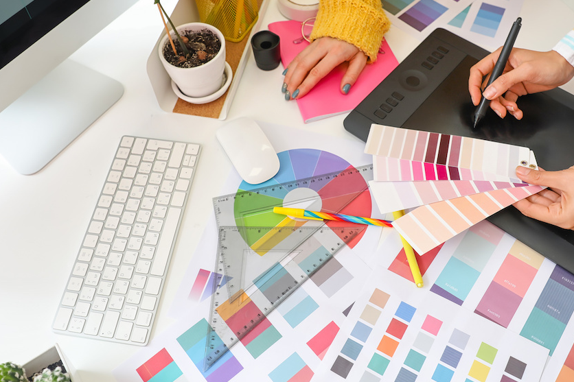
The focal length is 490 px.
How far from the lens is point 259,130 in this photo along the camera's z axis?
2.71ft

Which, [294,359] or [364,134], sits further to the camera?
[364,134]

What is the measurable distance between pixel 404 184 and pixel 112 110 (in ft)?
1.76

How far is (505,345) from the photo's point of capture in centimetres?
65

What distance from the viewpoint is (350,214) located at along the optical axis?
754 millimetres

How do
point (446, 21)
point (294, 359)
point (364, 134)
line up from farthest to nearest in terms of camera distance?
1. point (446, 21)
2. point (364, 134)
3. point (294, 359)

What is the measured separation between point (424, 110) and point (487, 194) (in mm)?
180

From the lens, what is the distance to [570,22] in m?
0.94

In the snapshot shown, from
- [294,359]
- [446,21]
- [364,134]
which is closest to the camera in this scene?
[294,359]

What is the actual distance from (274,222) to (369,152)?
19 centimetres

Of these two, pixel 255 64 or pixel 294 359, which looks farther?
pixel 255 64

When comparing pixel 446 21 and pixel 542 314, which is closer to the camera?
pixel 542 314

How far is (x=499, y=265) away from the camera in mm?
704

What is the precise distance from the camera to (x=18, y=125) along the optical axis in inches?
33.5

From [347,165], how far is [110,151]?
404 mm

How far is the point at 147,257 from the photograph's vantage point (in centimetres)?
74

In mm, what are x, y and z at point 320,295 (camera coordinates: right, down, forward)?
(48, 146, 697)

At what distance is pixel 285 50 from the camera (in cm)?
95

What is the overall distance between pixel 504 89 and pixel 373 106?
0.69ft

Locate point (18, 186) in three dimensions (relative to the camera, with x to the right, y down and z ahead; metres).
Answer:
(-0.44, -0.01, 0.82)

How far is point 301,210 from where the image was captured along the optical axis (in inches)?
29.5

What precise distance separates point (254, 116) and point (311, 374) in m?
0.44

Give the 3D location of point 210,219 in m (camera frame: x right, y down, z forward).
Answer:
(-0.12, 0.04, 0.77)
